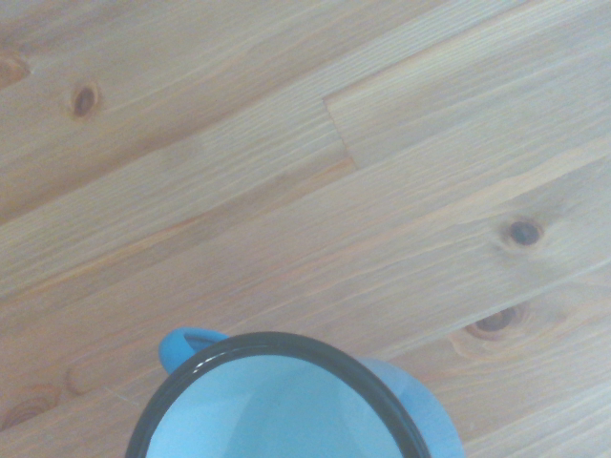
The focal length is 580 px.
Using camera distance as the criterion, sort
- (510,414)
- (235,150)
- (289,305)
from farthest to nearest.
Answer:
(235,150), (289,305), (510,414)

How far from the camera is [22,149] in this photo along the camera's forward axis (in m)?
0.330

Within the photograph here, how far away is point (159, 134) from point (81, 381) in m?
0.136

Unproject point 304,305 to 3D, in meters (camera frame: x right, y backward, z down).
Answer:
(0.001, -0.285, 0.035)

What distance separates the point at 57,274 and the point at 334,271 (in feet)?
0.485

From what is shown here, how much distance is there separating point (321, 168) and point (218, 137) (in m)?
0.060

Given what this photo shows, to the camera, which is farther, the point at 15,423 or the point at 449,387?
the point at 15,423

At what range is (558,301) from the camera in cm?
26.7

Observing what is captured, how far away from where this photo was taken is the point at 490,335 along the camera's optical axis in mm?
268

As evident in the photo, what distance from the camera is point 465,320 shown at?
27.2 cm

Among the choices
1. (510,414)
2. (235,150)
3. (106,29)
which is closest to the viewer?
(510,414)

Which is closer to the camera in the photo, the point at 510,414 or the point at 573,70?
the point at 510,414

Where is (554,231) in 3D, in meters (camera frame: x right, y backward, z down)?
(0.119, -0.275, -0.002)

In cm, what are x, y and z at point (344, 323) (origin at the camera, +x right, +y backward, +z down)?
(2.0, -28.0, 4.3)

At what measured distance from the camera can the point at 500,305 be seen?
271 millimetres

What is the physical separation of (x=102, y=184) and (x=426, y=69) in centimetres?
18.4

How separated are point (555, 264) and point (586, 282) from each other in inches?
0.61

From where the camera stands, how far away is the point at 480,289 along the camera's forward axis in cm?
27.4

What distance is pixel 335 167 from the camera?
29.9cm

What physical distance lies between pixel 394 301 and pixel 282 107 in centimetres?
11.9

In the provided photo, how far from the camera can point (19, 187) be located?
0.325m

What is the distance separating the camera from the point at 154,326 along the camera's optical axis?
0.967ft

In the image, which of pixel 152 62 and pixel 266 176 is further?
pixel 152 62
